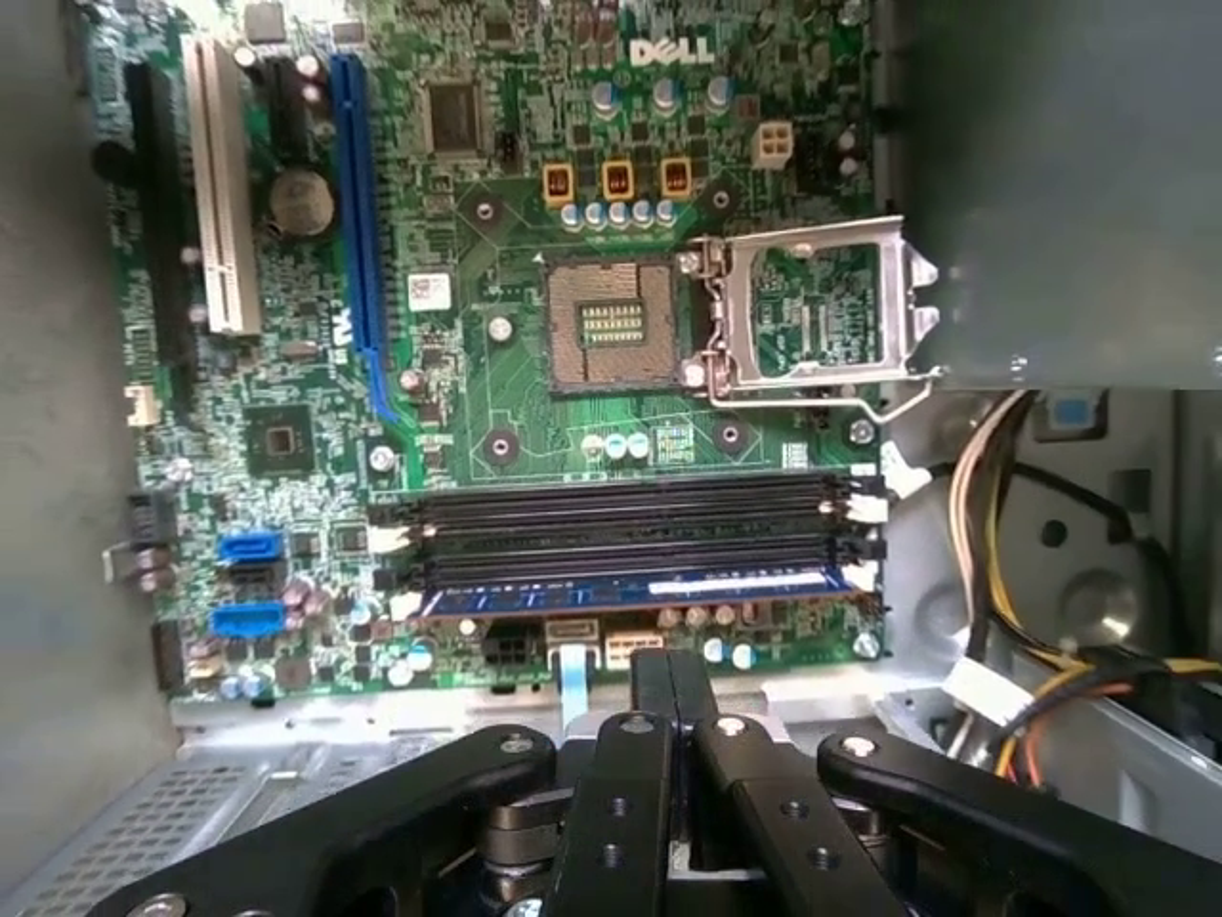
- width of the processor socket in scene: 4.0 centimetres
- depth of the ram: 23.2 centimetres
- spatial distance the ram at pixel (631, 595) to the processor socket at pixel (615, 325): 8.5 centimetres
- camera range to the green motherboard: 24.6 centimetres
